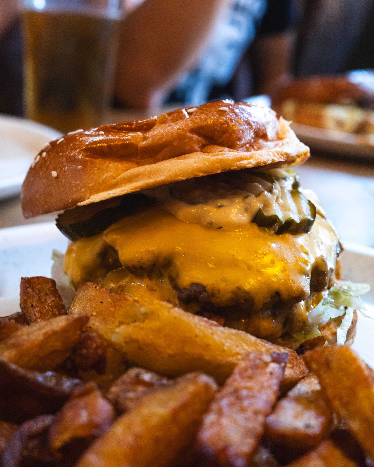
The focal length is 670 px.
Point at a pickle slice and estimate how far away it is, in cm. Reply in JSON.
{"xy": [99, 215], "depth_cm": 27.7}
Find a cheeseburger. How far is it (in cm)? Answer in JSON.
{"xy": [200, 219], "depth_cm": 26.2}
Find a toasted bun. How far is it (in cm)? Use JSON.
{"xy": [157, 153], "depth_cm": 25.1}
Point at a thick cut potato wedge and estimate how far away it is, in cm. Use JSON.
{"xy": [172, 336], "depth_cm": 21.3}
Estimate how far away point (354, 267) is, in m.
0.361
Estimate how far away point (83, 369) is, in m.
0.217
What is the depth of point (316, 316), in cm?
26.9
